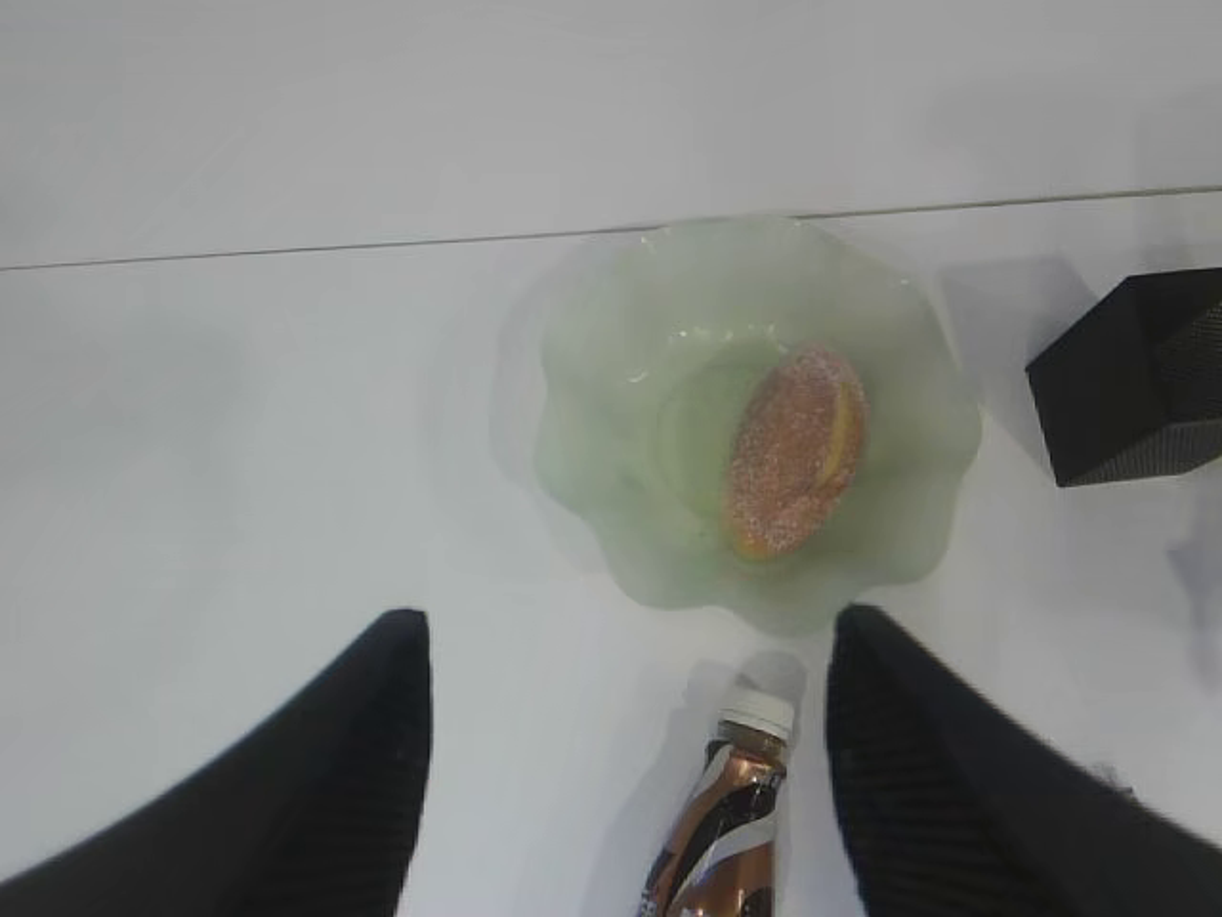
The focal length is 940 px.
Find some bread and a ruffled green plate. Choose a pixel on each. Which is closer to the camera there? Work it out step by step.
Bread: at (799, 444), depth ≈ 44.8 cm
Ruffled green plate: at (663, 339), depth ≈ 51.9 cm
Comparison: 44.8 < 51.9
Closer: bread
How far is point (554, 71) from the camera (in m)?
0.59
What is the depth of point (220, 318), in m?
0.53
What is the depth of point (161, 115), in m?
0.57
